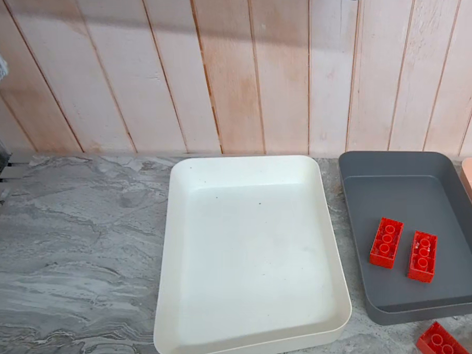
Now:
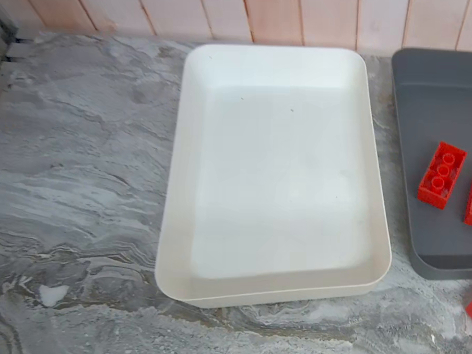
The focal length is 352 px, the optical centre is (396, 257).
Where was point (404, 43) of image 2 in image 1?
[347, 148]
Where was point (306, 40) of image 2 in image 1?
[267, 149]
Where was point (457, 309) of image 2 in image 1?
[409, 346]
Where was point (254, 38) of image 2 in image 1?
[223, 151]
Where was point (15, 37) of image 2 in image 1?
[8, 162]
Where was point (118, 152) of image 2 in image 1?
[108, 248]
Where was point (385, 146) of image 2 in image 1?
[338, 225]
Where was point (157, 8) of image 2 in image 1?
[141, 133]
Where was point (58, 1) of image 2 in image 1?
[52, 132]
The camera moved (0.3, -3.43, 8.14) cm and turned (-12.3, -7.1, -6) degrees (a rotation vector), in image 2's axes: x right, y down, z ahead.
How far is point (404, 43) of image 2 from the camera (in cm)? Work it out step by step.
In image 1: (347, 148)
Lens distortion: small, but non-square pixels can throw off triangulation
Estimated depth ≈ 49.3 cm
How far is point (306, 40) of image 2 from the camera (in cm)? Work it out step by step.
In image 1: (267, 149)
Lens distortion: small, but non-square pixels can throw off triangulation
Estimated depth ≈ 47.8 cm
